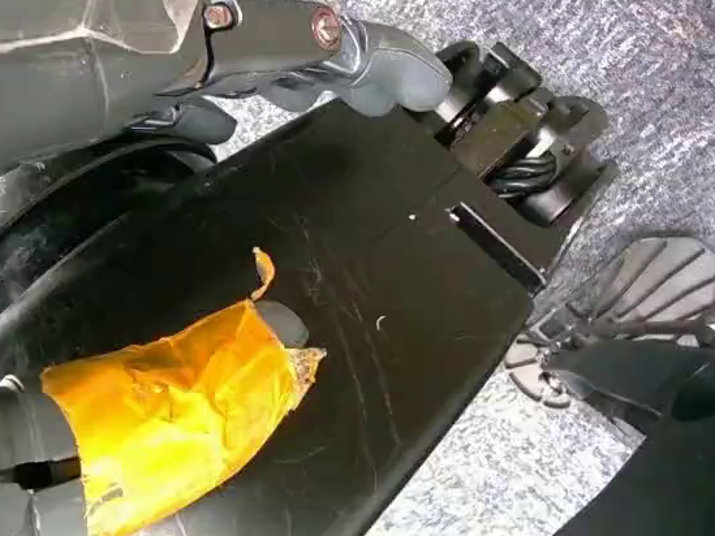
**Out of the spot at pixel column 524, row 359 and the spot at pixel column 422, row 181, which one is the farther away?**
the spot at pixel column 524, row 359

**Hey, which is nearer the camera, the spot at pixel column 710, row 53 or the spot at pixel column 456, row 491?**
the spot at pixel column 710, row 53

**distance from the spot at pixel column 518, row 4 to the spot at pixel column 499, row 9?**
18 mm

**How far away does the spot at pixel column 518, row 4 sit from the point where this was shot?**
568 mm

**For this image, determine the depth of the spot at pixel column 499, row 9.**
577 mm

